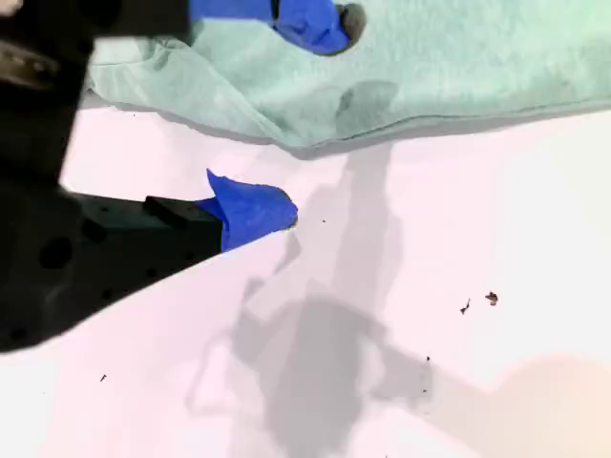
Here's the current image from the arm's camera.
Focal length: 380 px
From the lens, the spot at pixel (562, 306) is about 7 cm away.
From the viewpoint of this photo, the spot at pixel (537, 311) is 7 cm away.
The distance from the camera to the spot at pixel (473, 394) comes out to 7 cm.
